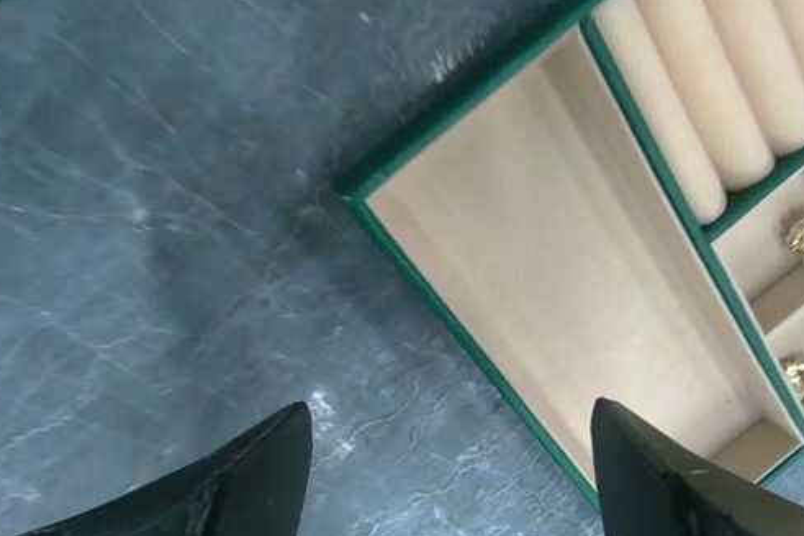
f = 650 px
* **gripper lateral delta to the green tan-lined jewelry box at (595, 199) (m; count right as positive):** 0.040
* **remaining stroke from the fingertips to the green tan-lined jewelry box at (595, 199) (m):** 0.062
